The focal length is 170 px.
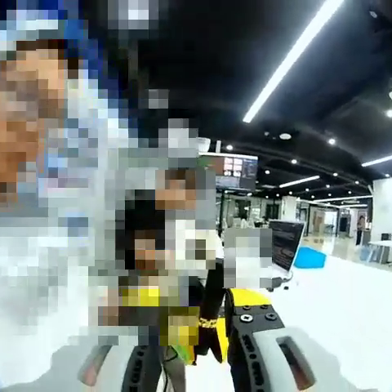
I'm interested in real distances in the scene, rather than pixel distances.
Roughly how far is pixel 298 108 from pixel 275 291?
9.364 ft

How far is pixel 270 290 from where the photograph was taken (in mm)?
510

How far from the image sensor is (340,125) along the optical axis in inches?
85.77

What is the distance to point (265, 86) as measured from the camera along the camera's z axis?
1747mm

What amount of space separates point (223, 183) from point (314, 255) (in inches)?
40.93

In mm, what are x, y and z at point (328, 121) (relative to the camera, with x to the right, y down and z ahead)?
(2363, -1403, 2221)

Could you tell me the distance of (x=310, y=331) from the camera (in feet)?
0.796

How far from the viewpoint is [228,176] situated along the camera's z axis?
161.5 centimetres

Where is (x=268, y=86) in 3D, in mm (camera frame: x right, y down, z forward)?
(898, -1403, 1727)

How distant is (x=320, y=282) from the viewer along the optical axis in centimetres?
55.1

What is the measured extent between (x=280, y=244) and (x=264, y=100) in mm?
2105

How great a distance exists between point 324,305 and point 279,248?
399mm

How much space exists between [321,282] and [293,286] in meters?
0.172

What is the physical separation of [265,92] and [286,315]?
2369 millimetres

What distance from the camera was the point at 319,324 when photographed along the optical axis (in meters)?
0.262

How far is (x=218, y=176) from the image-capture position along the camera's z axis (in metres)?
1.628

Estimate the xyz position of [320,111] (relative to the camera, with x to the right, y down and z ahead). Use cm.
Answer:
(207.3, -146.9, 207.9)

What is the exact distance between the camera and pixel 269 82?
164.6 centimetres
